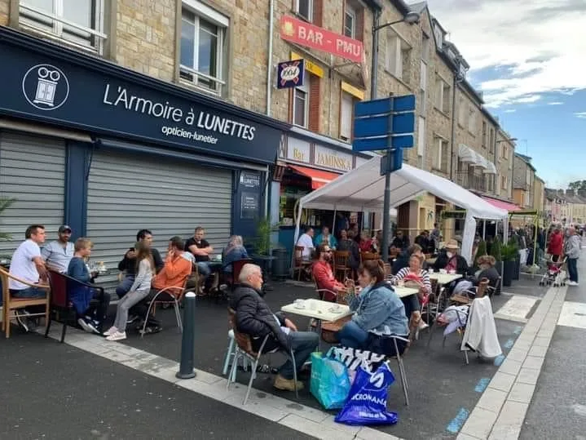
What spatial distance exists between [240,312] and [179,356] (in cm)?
163

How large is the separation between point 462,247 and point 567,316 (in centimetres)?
233

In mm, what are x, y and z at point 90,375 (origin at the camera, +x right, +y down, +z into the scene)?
(-1998, 1539, 4404)

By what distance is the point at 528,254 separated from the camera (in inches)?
689

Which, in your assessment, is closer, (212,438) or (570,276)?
(212,438)

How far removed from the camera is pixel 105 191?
8059 millimetres

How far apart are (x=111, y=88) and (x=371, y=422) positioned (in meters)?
6.77

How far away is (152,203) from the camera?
906cm

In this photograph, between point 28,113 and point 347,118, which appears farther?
point 347,118

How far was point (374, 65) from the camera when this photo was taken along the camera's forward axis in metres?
16.4

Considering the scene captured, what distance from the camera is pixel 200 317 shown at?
7.05 meters

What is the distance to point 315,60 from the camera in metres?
13.5

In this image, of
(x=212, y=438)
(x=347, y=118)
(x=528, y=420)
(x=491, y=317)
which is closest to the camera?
(x=212, y=438)

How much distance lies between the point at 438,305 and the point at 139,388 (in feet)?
16.1

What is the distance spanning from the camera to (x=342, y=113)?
51.1ft

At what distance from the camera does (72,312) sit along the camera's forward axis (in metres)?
5.50

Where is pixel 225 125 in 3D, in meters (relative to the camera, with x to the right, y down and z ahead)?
(-1.53, -2.14, 10.11)

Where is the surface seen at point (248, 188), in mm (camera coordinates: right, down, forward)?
(-1145, -790, 11382)

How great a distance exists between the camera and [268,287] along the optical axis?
9929mm

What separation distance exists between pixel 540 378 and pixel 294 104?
9.95 metres

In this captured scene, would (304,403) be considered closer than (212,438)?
No

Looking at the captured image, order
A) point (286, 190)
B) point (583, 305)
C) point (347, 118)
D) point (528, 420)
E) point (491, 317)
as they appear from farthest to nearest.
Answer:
point (347, 118) → point (286, 190) → point (583, 305) → point (491, 317) → point (528, 420)

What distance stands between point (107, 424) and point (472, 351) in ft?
14.2
